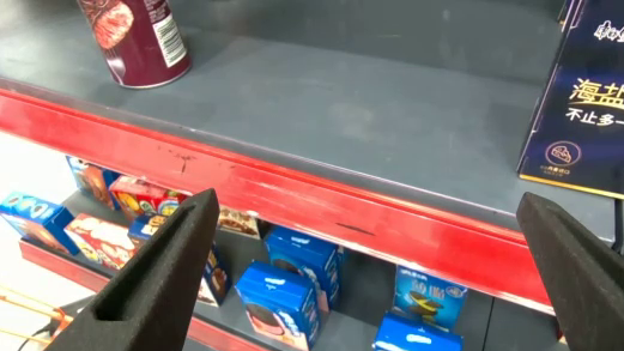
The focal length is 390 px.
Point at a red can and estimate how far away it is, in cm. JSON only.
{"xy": [135, 42], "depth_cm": 29.6}
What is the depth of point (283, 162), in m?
0.263
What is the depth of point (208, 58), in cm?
35.6
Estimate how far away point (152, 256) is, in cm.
9.0
